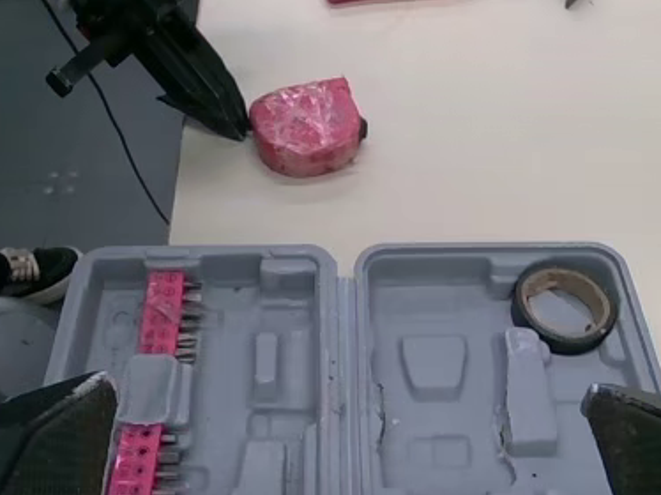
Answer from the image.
Q1. What's the distance to the black tape roll near (543, 276) from the camera position? Tell me briefly.
A1. The black tape roll near (543, 276) appears at a camera distance of 0.30 m.

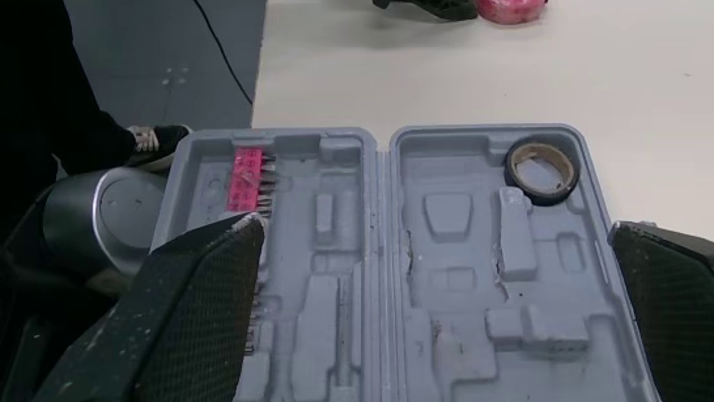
Q2. What's the distance to the black tape roll near (530, 148) from the camera position? Tell me briefly.
A2. The black tape roll near (530, 148) appears at a camera distance of 0.31 m.

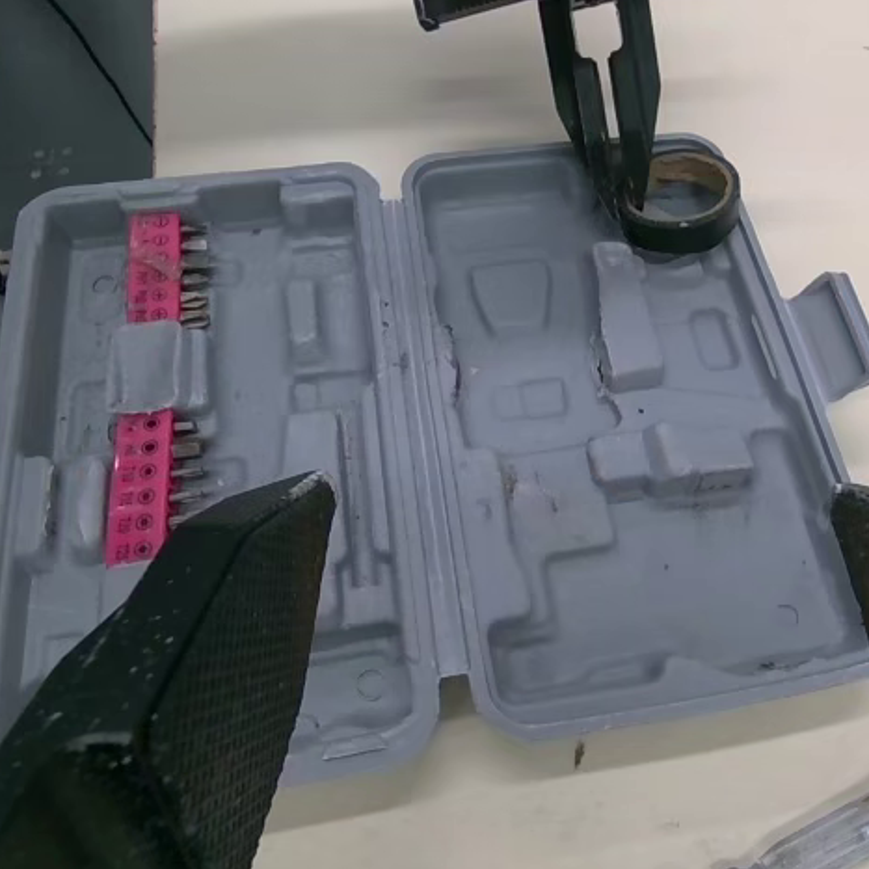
Q3. What's the distance to the black tape roll near (661, 231) from the camera position? Tell me briefly.
A3. The black tape roll near (661, 231) appears at a camera distance of 0.25 m.

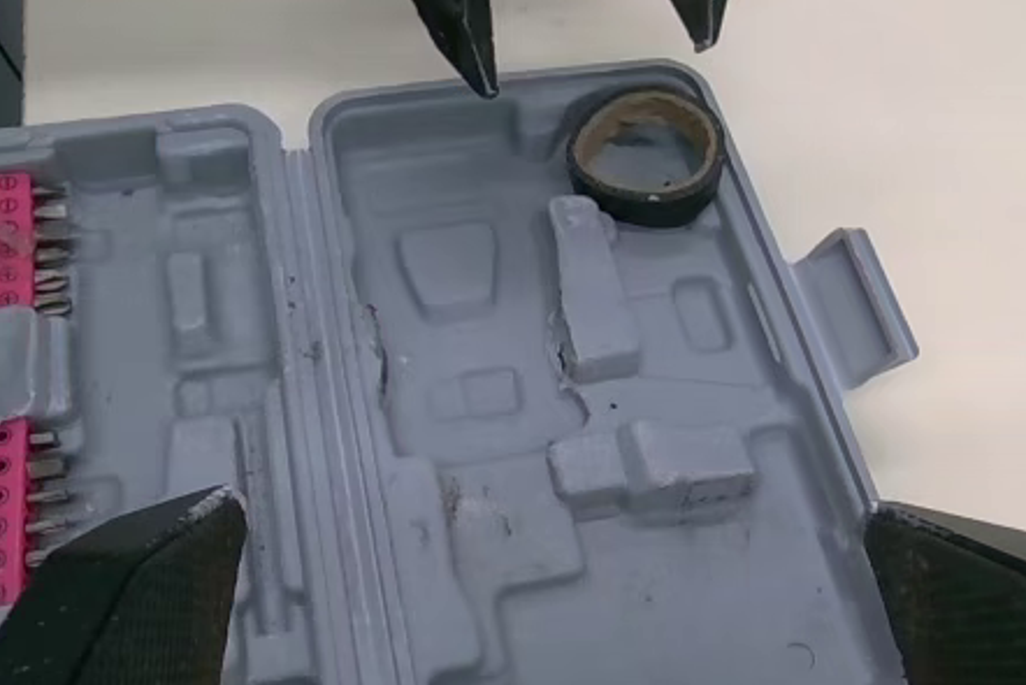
Q4. What's the distance to the black tape roll near (672, 203) from the camera position? Tell me briefly.
A4. The black tape roll near (672, 203) appears at a camera distance of 0.25 m.

